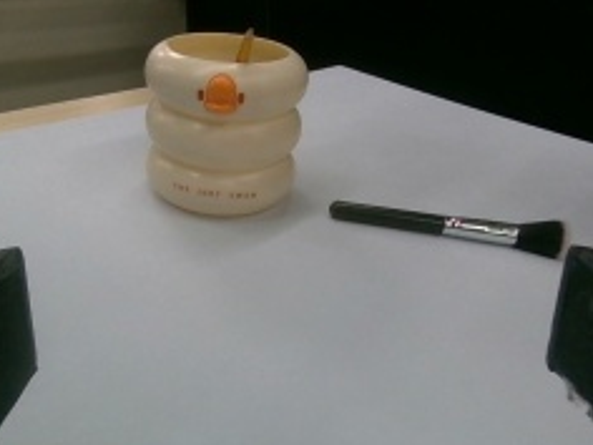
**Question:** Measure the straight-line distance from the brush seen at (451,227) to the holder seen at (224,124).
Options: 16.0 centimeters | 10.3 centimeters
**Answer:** 16.0 centimeters

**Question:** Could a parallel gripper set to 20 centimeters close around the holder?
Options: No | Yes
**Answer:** Yes

